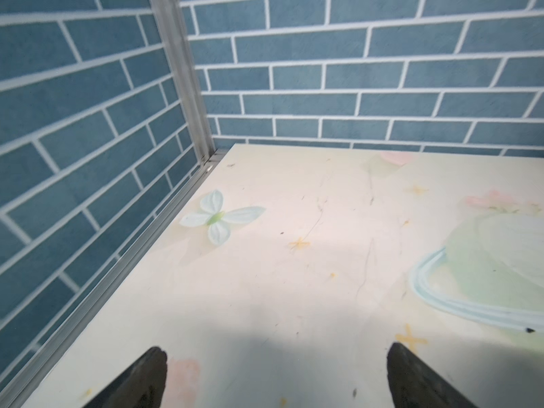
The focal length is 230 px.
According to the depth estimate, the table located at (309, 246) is 26.1 centimetres from the camera.
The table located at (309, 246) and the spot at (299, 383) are 12.7 centimetres apart.
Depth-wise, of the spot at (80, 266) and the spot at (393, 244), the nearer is the spot at (393, 244).
